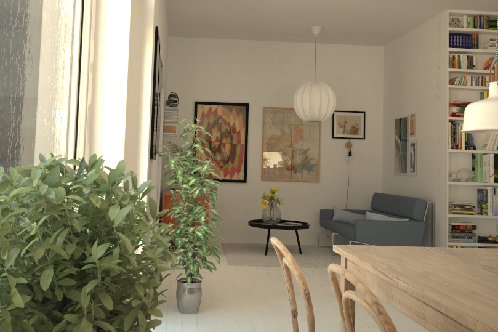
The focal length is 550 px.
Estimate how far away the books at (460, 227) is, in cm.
607.0
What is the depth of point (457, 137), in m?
6.123
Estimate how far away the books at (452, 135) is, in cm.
613.9
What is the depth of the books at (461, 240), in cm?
607.3
